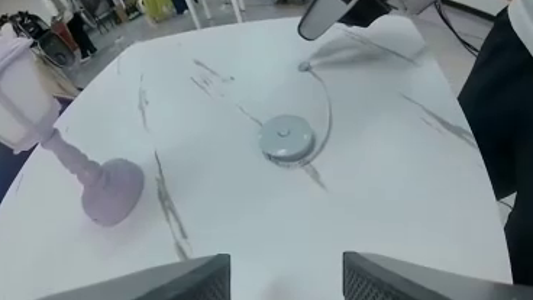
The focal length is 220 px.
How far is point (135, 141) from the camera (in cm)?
25.3
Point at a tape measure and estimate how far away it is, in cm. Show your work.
Location: (286, 138)
Edge pixels: (259, 139), (316, 139)
Apparent span = 316 - 259 = 57 px
Real span ~ 5.6 cm
Distance from the camera = focal length * real span / apparent span = 220 * 5.6 / 57 = 21.6 cm
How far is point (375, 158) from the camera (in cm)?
18.5
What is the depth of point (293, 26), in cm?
38.5
